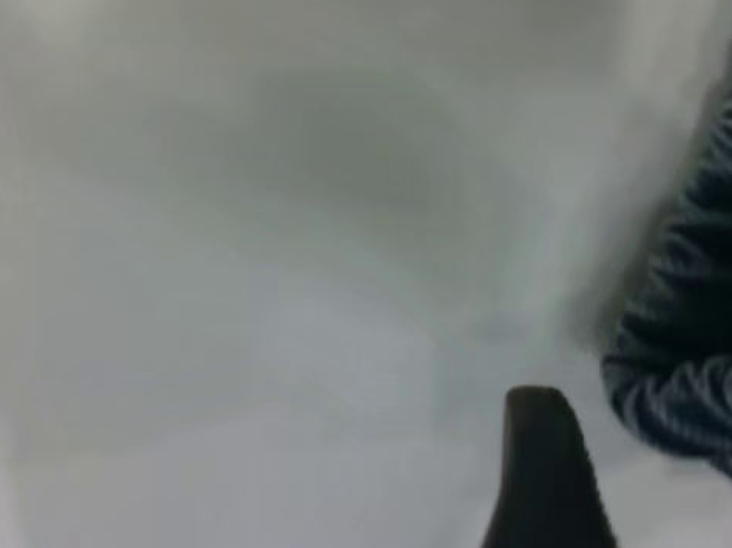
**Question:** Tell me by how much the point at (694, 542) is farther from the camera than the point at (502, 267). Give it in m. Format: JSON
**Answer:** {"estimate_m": 0.026}

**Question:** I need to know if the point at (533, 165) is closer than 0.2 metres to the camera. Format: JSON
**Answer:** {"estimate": true}

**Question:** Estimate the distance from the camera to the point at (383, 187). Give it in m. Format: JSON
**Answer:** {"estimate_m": 0.123}

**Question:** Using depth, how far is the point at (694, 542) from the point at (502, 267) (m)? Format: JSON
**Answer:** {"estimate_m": 0.062}

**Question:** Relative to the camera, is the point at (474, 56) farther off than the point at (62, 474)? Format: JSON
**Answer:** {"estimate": false}

